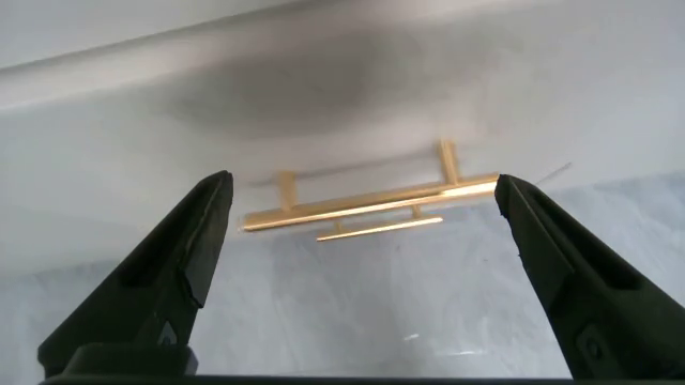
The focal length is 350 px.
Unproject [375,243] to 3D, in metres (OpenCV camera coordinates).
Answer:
(0.067, 0.100, 0.680)

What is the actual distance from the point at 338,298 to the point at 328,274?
0.167ft

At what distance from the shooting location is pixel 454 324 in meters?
0.624

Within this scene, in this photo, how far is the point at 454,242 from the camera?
25.79 inches

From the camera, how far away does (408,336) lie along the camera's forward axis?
63.2 cm

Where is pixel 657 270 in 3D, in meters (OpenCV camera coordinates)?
(0.544, 0.134, 0.592)

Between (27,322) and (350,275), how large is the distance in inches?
29.35

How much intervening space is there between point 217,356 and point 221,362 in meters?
0.012

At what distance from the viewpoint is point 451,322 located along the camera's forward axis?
0.623m

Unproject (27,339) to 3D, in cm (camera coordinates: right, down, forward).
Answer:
(-69.7, 32.9, 77.3)

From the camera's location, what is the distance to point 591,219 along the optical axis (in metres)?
0.625

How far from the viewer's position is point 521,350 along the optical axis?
0.600 meters

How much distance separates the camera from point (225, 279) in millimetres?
720

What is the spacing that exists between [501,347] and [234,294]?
1.674 ft

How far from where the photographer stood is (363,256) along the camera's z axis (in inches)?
26.72

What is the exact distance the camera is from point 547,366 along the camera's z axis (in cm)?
58.8

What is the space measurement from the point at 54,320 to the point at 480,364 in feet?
2.911

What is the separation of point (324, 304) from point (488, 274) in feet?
1.014
